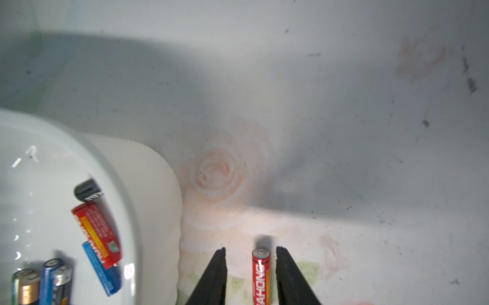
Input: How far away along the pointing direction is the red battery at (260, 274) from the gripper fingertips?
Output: 9 millimeters
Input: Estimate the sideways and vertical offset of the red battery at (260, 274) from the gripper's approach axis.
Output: 10 millimeters right, 33 millimeters down
